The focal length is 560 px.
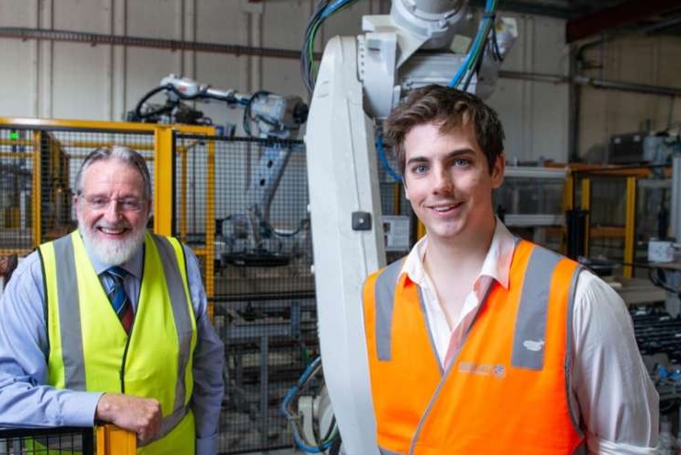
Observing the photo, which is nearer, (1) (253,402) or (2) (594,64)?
(1) (253,402)

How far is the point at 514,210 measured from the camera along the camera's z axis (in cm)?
573

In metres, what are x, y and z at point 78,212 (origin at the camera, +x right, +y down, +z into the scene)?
(-0.75, -0.04, 1.56)

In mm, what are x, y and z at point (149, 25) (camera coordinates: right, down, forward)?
(-2757, -2913, 7911)

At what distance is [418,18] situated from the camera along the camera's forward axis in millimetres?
2164

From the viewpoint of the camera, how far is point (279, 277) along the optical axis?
398cm

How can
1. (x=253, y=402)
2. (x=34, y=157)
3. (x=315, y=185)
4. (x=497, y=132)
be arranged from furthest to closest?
1. (x=253, y=402)
2. (x=34, y=157)
3. (x=315, y=185)
4. (x=497, y=132)

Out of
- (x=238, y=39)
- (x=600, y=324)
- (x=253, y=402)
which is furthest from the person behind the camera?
(x=238, y=39)

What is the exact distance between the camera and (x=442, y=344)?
4.11ft

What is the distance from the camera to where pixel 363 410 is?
6.73 feet

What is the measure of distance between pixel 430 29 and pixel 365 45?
9.9 inches

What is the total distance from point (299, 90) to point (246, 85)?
2.78 feet

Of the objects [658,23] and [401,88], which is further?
[658,23]

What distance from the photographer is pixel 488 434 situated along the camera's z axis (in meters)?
1.15

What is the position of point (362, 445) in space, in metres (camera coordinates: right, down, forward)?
(0.08, 0.81, 2.06)

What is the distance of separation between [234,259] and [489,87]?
2350mm

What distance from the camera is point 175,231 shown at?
11.9ft

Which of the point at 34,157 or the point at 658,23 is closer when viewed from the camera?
the point at 34,157

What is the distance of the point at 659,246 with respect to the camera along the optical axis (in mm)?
4287

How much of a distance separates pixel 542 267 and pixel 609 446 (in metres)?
0.38

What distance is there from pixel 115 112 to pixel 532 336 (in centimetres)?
780

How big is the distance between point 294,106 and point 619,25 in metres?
7.49

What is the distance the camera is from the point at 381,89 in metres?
2.21
